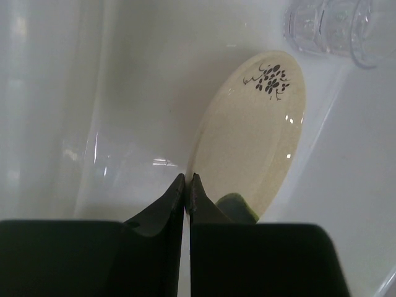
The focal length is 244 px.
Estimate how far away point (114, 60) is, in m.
0.169
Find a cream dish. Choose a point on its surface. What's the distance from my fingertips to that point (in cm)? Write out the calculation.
Where the fingertips would meet: pixel (187, 177), depth ≈ 14.9 cm
Cream dish: pixel (247, 136), depth ≈ 20.1 cm
Forward = object depth − fingertip depth = 20.1 − 14.9 = 5.2 cm
Right of the fingertips ≈ 4.7 cm
Down from the fingertips ≈ -2.8 cm
Straight-line distance = √(forward² + right² + down²) = √(5.2² + 4.7² + (-2.8)²) = 7.5 cm
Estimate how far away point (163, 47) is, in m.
0.178
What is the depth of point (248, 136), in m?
0.202
